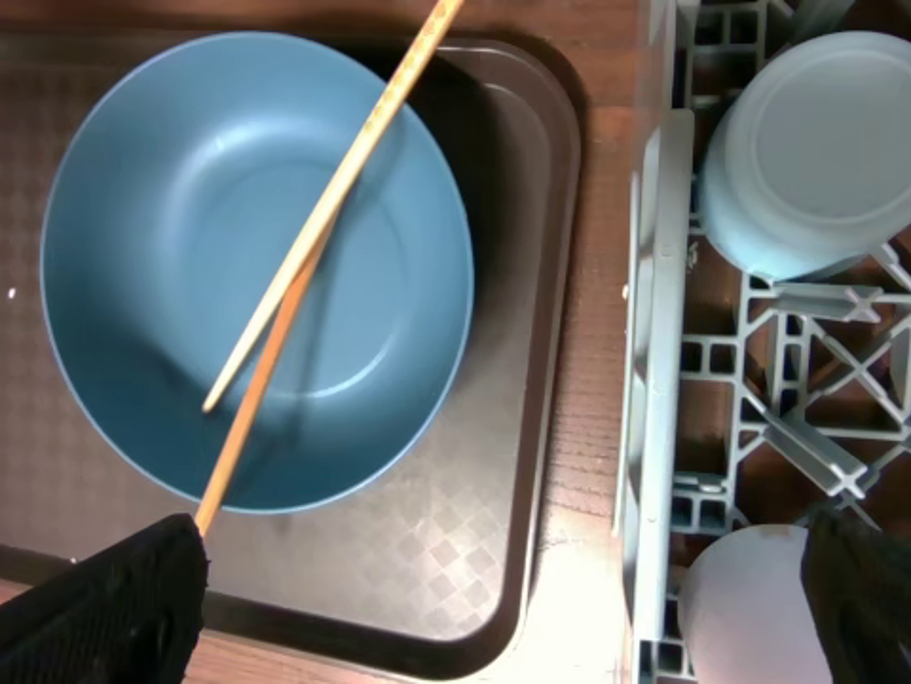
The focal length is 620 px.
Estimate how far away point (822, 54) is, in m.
0.16
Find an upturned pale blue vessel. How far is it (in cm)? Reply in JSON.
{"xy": [832, 152], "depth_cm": 16.1}
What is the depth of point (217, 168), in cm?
29.5
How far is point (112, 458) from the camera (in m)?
0.33
